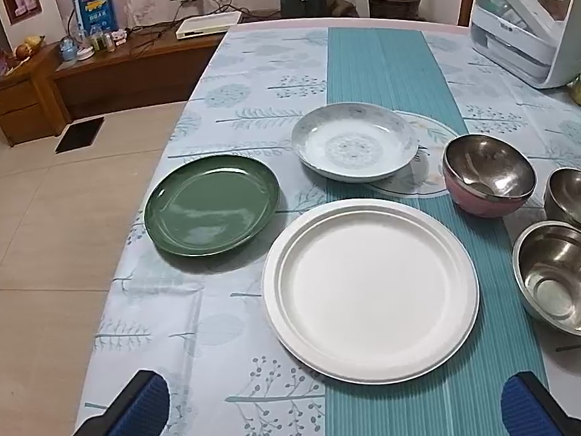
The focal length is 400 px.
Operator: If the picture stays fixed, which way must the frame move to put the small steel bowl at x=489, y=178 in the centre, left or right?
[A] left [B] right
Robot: [B]
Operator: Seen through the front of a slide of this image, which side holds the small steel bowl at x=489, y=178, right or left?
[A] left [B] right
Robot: [B]
